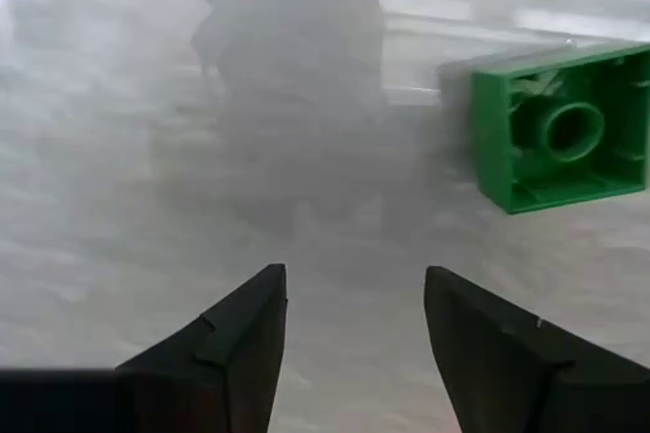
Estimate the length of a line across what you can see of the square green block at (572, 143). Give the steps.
Actual size ≈ 4.0 cm
Endpoints: (561, 49), (580, 201)
Apparent size = sqrt((580 - 561)^2 + (201 - 49)^2) = 153 px
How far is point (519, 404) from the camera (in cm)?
6.8
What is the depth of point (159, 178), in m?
0.118
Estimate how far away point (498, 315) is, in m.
0.075
